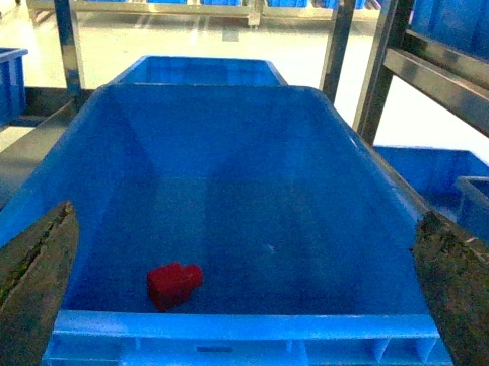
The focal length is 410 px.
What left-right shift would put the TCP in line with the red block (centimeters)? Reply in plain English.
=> From here, 4.3 centimetres left.
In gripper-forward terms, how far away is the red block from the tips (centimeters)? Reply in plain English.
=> It's 21.1 centimetres.
